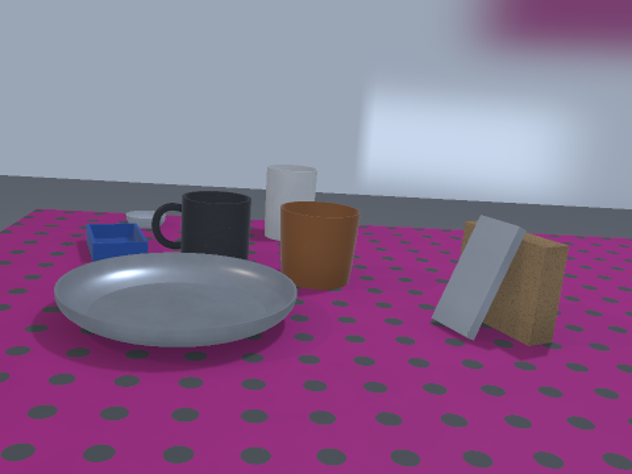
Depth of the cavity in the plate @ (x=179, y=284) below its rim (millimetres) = 27
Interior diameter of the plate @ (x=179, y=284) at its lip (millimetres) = 226
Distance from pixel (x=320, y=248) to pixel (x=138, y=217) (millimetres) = 399
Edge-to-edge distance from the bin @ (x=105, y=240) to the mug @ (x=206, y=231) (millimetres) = 10
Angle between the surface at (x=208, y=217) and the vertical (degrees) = 0
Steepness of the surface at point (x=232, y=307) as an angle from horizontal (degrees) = 0
